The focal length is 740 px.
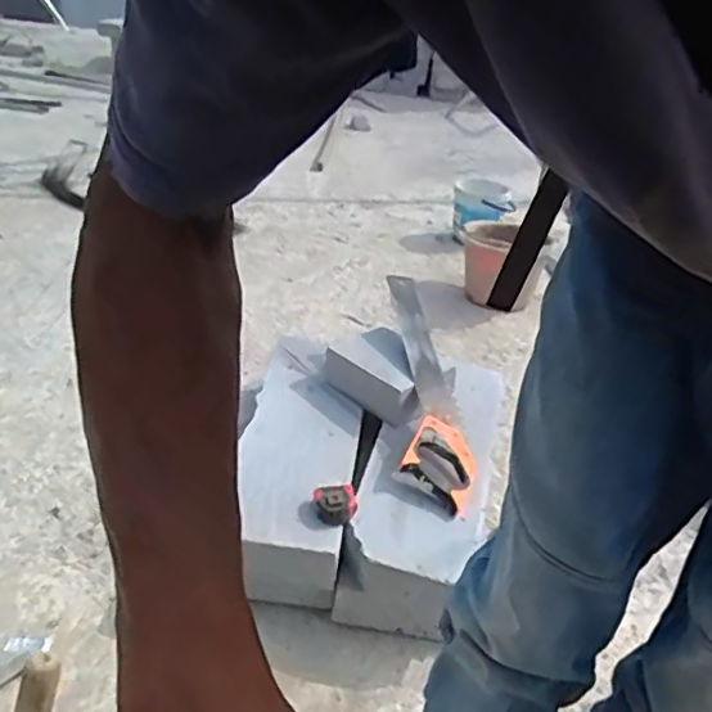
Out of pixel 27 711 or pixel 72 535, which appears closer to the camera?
pixel 27 711

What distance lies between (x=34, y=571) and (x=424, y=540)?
615 mm

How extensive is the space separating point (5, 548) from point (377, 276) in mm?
1320

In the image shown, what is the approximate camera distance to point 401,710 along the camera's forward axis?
1.007 metres

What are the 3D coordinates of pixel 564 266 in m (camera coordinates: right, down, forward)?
(0.159, -0.068, 0.562)

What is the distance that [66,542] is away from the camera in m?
1.214

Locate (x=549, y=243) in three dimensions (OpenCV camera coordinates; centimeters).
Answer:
(55.3, -32.1, 211.3)

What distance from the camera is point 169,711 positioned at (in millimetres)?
265

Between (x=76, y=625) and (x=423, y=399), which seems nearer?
(x=76, y=625)

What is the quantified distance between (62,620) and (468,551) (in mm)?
607

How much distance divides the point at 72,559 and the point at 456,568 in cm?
61.3

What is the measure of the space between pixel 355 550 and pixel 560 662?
1.774 ft

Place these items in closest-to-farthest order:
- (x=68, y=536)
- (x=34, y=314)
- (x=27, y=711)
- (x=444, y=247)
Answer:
(x=27, y=711) < (x=68, y=536) < (x=34, y=314) < (x=444, y=247)

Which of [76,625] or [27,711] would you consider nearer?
[27,711]

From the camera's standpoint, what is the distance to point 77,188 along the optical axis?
2.634m

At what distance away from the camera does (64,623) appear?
1082mm

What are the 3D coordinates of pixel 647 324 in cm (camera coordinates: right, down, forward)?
(20.2, -2.2, 51.4)

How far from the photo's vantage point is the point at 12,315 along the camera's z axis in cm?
187.4

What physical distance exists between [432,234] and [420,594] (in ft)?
6.083

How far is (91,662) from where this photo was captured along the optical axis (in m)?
1.021

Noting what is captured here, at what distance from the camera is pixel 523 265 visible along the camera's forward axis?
2.151ft

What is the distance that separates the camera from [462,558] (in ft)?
3.547

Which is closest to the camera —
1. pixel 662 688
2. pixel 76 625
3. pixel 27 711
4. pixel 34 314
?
pixel 662 688
